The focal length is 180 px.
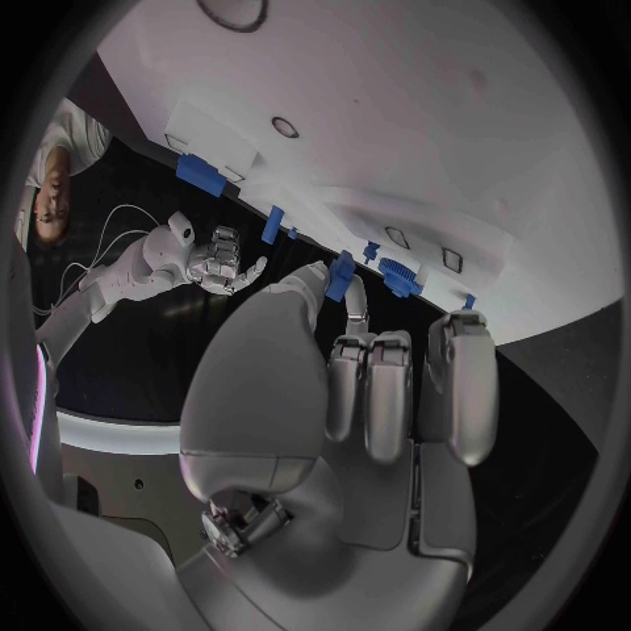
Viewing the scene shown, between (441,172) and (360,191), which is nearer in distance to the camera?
(441,172)

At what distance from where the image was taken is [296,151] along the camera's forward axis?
7.8 centimetres

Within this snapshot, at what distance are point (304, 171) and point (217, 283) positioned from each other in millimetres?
290

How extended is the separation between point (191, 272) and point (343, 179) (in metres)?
0.343

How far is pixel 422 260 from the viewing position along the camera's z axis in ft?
0.384

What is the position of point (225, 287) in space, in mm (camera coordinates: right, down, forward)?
(-185, -44, 322)

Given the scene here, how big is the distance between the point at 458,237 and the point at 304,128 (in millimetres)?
76

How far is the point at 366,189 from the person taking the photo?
7.9 centimetres

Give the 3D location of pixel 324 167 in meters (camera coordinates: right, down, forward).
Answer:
(0.002, -0.061, 0.080)

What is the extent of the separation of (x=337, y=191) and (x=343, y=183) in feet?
0.047

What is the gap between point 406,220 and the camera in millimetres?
81

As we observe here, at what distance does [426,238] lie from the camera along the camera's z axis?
8.5 centimetres

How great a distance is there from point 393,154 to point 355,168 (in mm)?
24

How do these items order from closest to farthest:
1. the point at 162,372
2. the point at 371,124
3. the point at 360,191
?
the point at 371,124 < the point at 360,191 < the point at 162,372

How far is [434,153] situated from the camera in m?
0.036

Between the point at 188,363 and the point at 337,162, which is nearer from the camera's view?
the point at 337,162

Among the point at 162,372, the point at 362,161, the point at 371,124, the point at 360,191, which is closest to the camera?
the point at 371,124

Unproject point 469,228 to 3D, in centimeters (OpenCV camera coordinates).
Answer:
(6.0, -2.8, 5.2)

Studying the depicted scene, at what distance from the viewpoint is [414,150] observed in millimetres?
40

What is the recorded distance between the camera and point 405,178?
0.054 m

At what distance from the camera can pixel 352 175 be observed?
73 millimetres

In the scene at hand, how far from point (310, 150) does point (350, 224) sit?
0.263 ft
